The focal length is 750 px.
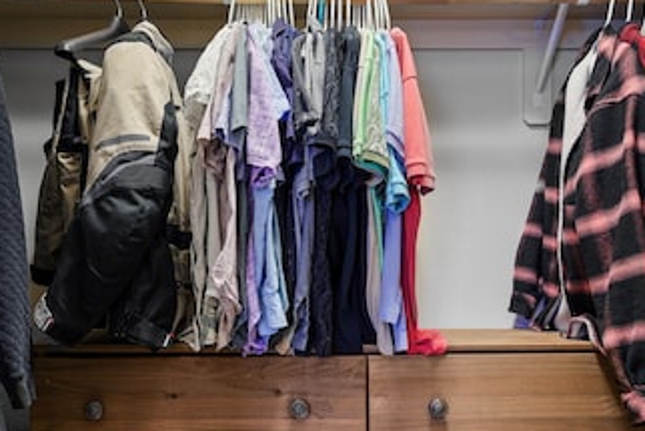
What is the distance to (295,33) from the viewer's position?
1593 mm

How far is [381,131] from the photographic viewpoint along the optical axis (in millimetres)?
1470

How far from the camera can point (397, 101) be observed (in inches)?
59.4

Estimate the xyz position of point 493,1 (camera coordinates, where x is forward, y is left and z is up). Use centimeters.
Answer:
(170, -38, 47)

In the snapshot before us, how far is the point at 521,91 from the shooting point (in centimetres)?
203

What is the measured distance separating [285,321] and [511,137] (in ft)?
2.99

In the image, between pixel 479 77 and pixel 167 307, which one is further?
pixel 479 77

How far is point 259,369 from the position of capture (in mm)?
1513

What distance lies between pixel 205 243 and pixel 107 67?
40 centimetres

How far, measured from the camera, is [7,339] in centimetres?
125

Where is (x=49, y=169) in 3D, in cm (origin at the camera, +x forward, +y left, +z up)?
(159, 58, 10)

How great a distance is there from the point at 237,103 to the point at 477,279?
0.90 metres

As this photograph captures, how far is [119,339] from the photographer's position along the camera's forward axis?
60.2 inches

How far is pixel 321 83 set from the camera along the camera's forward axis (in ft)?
5.00

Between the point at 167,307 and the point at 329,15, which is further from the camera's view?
the point at 329,15

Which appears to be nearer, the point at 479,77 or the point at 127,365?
the point at 127,365

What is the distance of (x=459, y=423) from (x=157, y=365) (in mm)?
631

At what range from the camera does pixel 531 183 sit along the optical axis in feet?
6.64

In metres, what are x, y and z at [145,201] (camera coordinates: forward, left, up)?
(1.34, 0.32, 0.02)

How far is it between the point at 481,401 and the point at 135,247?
757 mm

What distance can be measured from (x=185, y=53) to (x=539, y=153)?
976mm
